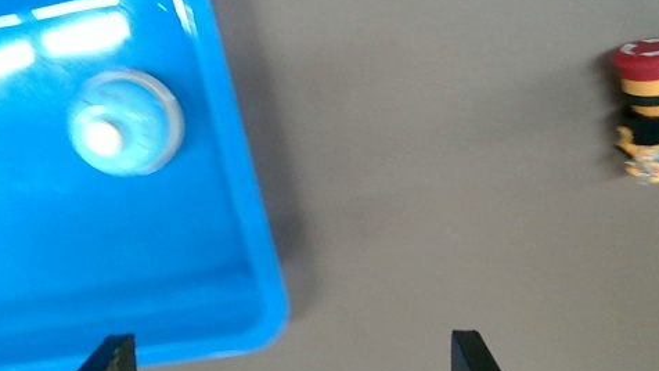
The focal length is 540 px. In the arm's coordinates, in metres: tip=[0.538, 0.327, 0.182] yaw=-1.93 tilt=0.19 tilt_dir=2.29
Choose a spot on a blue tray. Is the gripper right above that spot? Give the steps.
Blue tray: at (71, 201)
Where the gripper would land: (335, 159)
Error right in the picture ≈ -0.178 m
Error up in the picture ≈ -0.030 m
Picture right, in the arm's axes = (cos(yaw), sin(yaw)) = (cos(-1.93), sin(-1.93)) = (-0.352, -0.936)
Picture up, in the arm's axes = (-sin(yaw), cos(yaw)) = (0.936, -0.352)
Move = error right × picture right + error up × picture up = -0.178 × (-0.352, -0.936) + (-0.030) × (0.936, -0.352) = (0.035, 0.177) m
New position = tip + move = (0.538, 0.327) + (0.035, 0.177) = (0.573, 0.504) m
Length of the move = √(0.035² + 0.177²) = 0.180 m
Lined up (within 0.02 m)? 0.180 ≥ 0.02, so no
